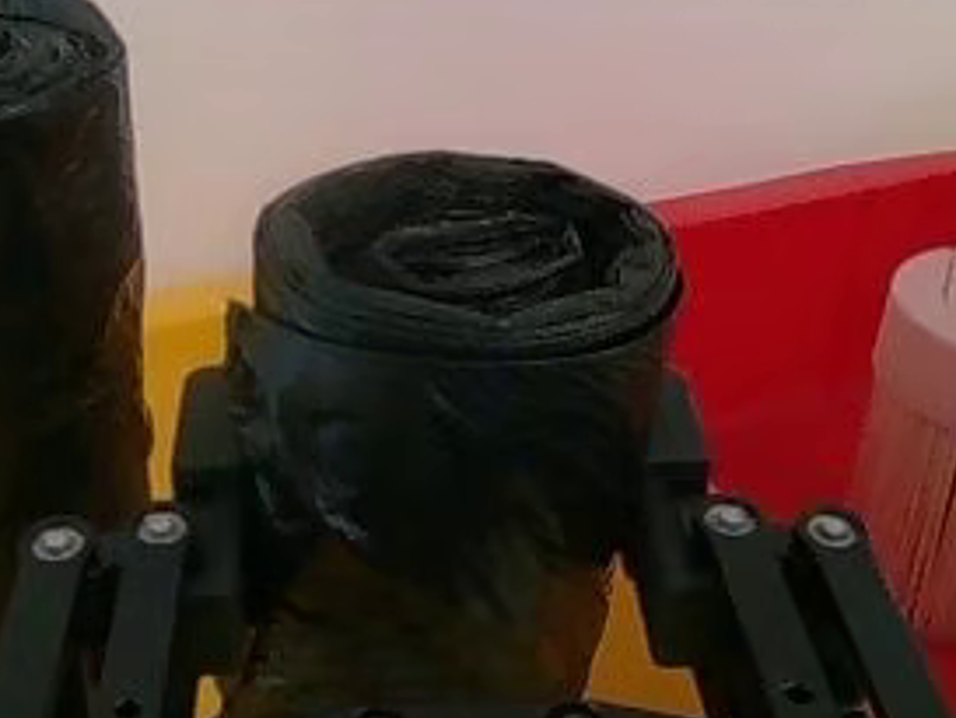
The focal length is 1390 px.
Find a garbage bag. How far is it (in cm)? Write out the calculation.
Position in the image: (449, 337)
Endpoints: (242, 443), (644, 447)
Apparent size = √((644 − 242)² + (447 − 443)²) = 402 px
Real size ≈ 4.5 cm
Distance from the camera = focal length × real size / apparent size = 1390 × 4.5 / 402 = 15.6 cm
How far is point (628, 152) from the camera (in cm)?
44.8
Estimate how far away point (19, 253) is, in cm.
18.0
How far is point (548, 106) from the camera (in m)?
0.429
